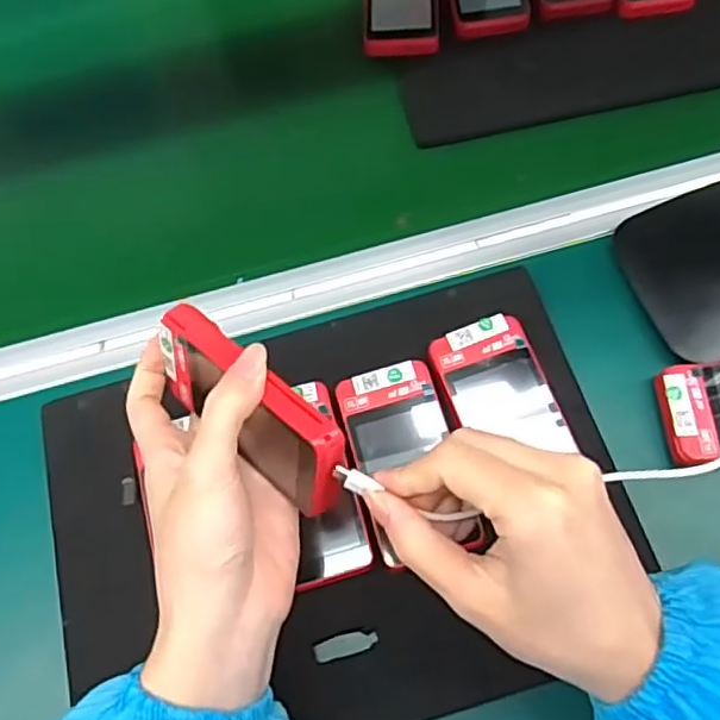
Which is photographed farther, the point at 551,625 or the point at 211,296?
the point at 211,296

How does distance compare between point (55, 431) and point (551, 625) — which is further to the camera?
point (55, 431)

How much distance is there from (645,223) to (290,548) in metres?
0.334

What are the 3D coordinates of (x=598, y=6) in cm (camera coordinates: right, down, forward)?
(19.7, -29.3, 56.7)

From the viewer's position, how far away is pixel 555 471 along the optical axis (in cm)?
28.5

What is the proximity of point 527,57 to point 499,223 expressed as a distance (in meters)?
0.172

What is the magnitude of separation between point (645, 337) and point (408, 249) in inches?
7.01

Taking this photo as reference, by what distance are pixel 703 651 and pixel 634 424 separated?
187 millimetres

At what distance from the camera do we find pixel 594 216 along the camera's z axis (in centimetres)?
50.6

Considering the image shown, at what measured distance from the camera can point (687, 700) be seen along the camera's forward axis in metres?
0.282

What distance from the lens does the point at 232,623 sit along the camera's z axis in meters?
0.304

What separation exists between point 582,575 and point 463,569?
4.8 cm

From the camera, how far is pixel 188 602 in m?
0.298

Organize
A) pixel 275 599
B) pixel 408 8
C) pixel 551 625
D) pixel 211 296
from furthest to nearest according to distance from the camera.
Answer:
pixel 408 8
pixel 211 296
pixel 275 599
pixel 551 625

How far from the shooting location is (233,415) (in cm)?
30.9

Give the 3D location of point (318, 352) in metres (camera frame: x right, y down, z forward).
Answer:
(-0.029, -0.005, 0.481)

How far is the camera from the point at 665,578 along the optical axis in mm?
323

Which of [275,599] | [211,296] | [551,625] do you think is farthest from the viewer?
[211,296]

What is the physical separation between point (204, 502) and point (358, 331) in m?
0.211

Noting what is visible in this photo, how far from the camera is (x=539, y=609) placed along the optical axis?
0.285 metres

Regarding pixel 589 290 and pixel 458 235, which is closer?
pixel 589 290

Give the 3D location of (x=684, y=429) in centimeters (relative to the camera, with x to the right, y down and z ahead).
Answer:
(20.0, 4.2, 43.4)

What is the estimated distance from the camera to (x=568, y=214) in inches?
20.26
